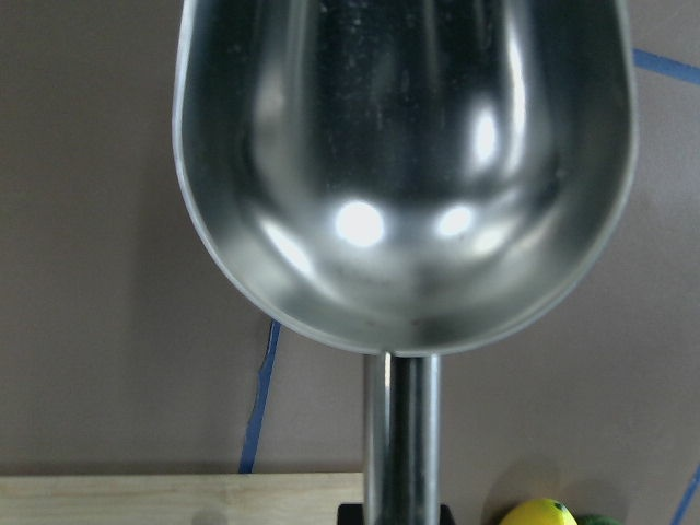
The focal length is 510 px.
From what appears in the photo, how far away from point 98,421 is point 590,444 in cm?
35.8

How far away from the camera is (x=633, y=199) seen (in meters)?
0.34

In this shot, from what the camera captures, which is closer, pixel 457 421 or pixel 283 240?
pixel 283 240

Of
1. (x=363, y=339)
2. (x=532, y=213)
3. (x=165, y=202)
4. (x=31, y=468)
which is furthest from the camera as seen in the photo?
(x=31, y=468)

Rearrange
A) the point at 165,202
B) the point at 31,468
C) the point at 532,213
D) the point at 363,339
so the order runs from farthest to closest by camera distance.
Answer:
the point at 31,468 > the point at 165,202 > the point at 532,213 > the point at 363,339

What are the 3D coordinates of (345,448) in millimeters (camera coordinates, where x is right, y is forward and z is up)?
(-4, 358, -133)

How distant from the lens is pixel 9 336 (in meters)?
0.30

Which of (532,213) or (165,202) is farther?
(165,202)

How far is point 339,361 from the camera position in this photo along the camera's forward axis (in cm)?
33.9

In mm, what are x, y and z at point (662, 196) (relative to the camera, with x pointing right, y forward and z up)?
(213, 346, 44)

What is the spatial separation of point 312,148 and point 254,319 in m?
0.21

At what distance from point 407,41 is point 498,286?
0.07 m

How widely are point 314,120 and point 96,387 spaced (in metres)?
0.26

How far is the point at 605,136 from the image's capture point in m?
0.14

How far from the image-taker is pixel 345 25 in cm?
13.3

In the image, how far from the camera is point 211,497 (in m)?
0.34

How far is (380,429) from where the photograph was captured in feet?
0.36

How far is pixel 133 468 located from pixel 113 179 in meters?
0.19

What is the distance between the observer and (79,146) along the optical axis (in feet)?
0.91

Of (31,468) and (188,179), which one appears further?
(31,468)

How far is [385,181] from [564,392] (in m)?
0.31

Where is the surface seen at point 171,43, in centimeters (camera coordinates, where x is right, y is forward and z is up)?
(-9.7, 27.1, 11.7)

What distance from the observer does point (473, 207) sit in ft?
0.45
